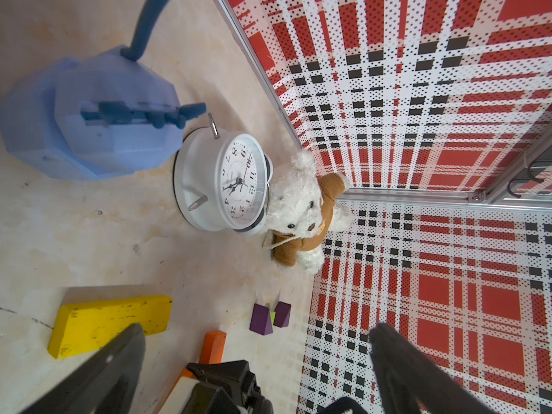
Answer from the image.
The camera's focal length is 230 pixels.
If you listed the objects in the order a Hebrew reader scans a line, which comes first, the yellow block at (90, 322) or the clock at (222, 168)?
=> the clock
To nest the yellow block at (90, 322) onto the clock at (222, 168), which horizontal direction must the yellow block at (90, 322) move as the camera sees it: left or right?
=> right
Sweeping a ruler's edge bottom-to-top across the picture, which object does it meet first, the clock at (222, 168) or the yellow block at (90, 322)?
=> the yellow block
